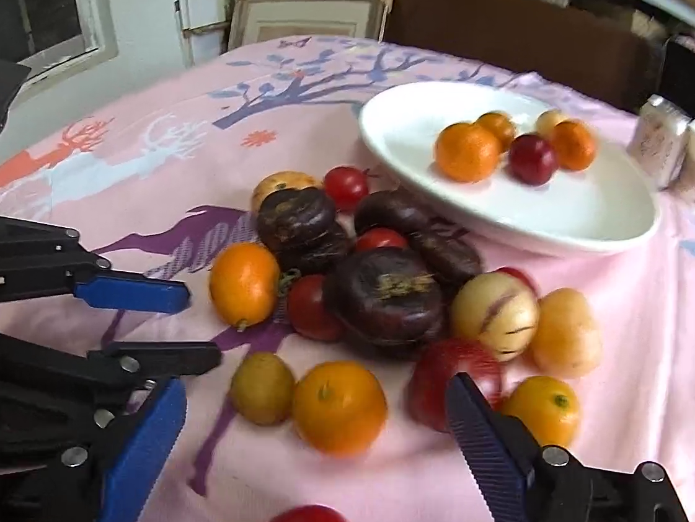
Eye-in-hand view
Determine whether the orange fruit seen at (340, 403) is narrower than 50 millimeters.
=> Yes.
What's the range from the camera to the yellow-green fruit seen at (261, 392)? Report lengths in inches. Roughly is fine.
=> 5 inches, roughly.
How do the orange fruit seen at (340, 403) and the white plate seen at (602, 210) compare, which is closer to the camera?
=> Should be the orange fruit.
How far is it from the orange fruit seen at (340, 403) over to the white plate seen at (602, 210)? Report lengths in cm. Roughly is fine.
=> roughly 27 centimeters
